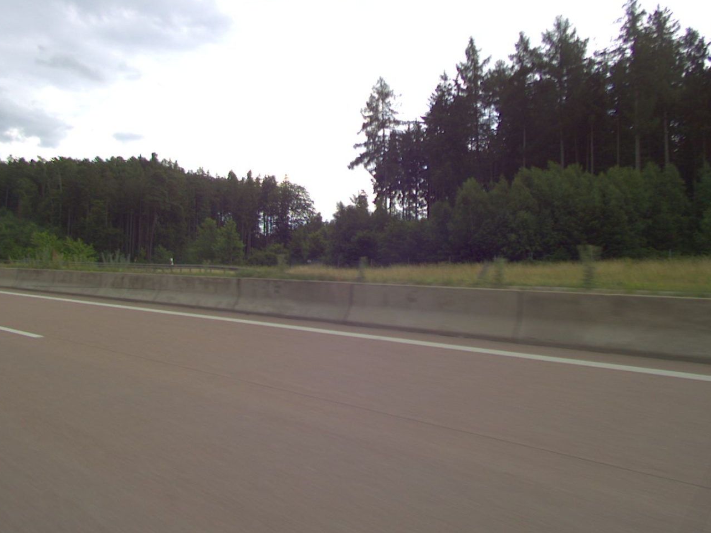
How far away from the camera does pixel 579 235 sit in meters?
52.6

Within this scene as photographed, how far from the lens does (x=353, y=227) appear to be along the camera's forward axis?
70.8 meters

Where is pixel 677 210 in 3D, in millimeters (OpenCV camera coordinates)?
(31919, -5439, 56375)

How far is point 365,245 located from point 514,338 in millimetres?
58956

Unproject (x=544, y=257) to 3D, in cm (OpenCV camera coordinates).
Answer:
(1824, -84, 5456)

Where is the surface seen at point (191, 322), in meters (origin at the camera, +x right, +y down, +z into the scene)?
(-3.52, 1.16, 11.73)

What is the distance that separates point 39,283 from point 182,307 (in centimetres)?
964

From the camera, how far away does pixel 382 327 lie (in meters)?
10.5

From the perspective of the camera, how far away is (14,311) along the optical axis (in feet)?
46.5

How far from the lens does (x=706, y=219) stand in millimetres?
48816

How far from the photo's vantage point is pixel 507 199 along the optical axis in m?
63.3

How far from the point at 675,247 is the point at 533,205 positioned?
13.0m

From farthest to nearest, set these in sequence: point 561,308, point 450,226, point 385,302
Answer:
1. point 450,226
2. point 385,302
3. point 561,308

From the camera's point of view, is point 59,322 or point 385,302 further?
point 59,322

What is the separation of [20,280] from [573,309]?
21.3 metres

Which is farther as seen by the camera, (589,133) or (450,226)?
(589,133)

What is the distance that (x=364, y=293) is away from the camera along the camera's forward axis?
10989mm

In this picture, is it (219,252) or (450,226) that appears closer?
(450,226)

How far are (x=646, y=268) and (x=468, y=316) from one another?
40.2 m

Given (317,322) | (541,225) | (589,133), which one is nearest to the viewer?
(317,322)

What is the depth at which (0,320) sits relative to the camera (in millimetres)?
12173

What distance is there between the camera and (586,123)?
73518 millimetres

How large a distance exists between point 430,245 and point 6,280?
44.8 meters
